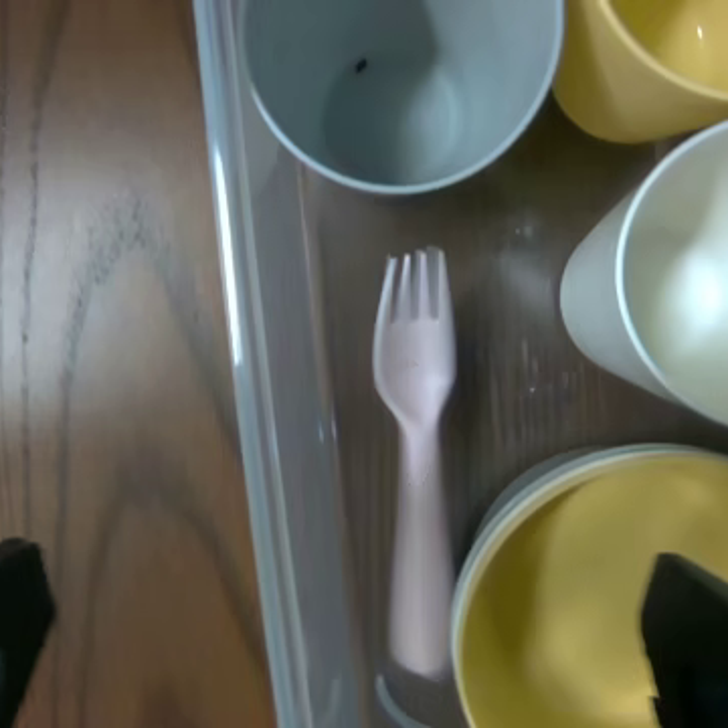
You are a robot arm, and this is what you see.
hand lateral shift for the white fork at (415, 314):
Right by 0.027 meters
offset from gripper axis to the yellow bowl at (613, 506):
Right by 0.095 meters, down by 0.067 meters
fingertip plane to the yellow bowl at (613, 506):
0.112 meters
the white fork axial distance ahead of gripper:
0.148 meters
